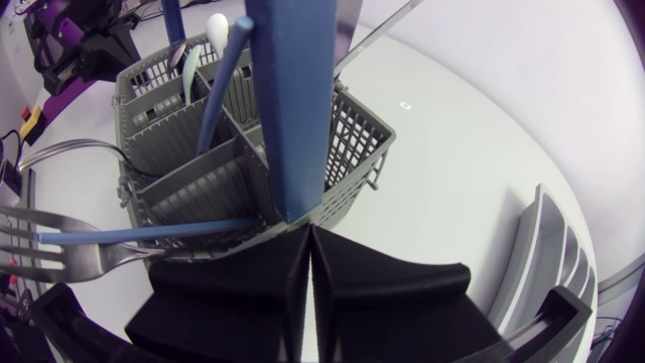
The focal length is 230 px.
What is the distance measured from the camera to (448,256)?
20.6cm

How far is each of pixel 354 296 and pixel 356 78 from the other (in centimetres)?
38.3

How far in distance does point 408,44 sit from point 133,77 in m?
0.602

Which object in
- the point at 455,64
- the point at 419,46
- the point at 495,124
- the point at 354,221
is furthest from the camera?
the point at 419,46

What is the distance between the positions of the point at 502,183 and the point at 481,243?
131 millimetres

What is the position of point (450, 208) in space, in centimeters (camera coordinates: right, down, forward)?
(16.7, 4.7, 24.0)

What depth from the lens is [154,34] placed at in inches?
18.75

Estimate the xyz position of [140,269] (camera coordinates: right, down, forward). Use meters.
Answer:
(-0.174, 0.101, 0.166)

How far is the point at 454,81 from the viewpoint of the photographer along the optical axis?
42.6 centimetres

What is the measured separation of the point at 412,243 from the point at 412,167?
99mm

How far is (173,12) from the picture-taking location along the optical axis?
156 millimetres

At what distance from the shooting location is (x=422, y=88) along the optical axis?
1.249ft

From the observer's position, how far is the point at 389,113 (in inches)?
12.72

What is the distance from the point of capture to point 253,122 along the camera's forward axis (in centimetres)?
27.2

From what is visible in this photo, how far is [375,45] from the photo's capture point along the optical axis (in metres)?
0.464

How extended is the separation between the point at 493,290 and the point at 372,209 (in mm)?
191

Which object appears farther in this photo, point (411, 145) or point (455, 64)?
point (455, 64)

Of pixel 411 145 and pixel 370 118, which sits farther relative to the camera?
pixel 411 145

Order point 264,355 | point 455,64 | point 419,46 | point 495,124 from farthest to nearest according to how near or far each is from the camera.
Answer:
point 419,46 → point 455,64 → point 495,124 → point 264,355

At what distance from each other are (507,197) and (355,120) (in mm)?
297

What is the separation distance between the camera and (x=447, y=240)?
21.7cm

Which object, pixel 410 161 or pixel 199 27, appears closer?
pixel 410 161

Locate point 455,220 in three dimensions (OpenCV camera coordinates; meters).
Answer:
(0.169, 0.060, 0.231)
